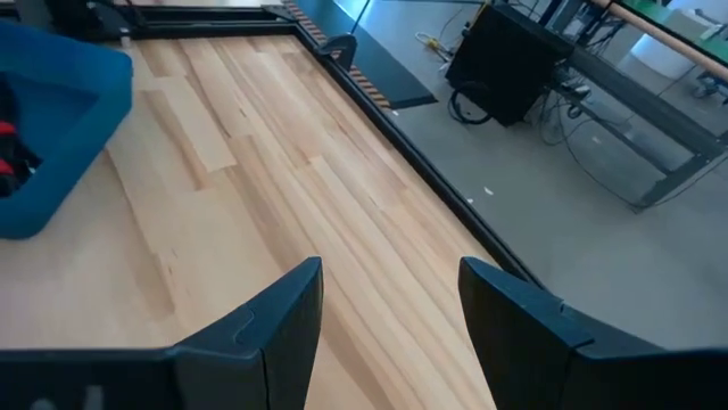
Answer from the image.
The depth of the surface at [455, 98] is 242.2 centimetres.
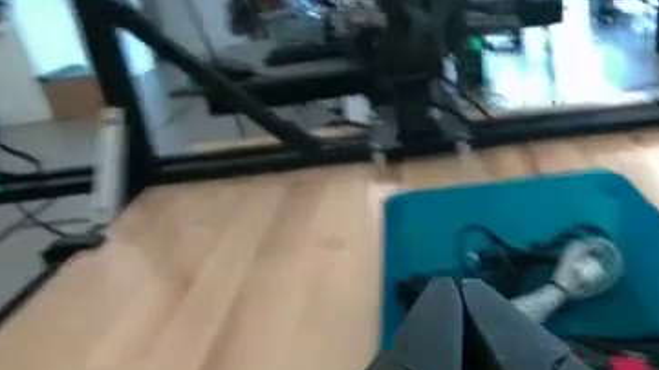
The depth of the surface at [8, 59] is 453.4 centimetres.
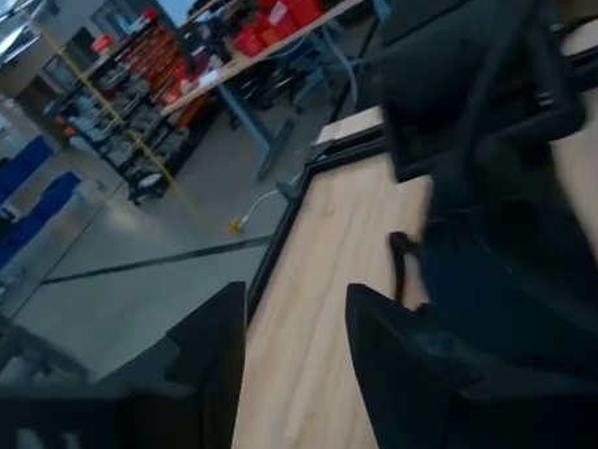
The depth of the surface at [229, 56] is 284.7 centimetres.
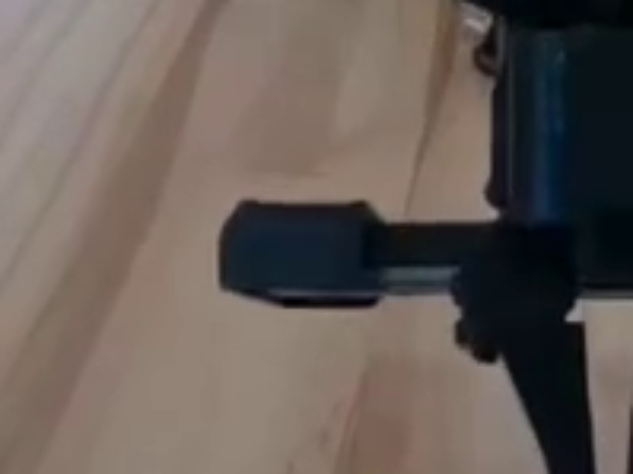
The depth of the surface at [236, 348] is 43.2 centimetres.
